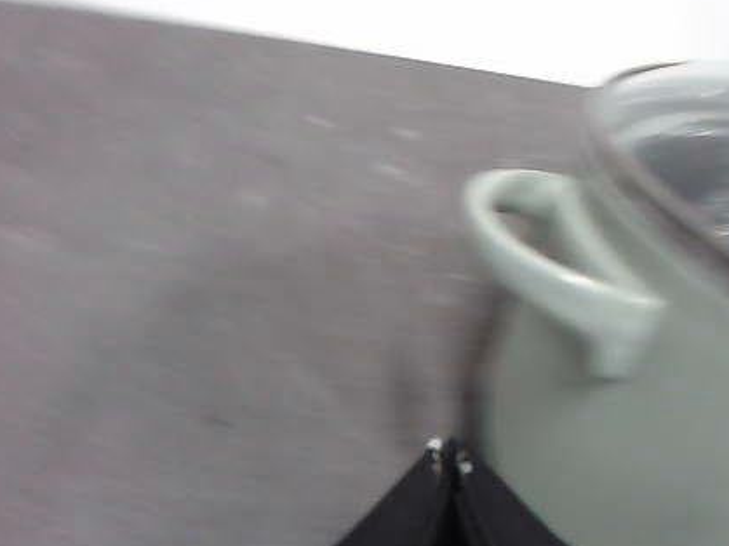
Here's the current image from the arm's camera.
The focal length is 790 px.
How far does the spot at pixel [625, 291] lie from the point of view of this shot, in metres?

About 0.181 metres.

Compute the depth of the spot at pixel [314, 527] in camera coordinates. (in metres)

It's about 0.259 metres away.

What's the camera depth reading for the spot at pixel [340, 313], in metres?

0.365 metres, roughly.

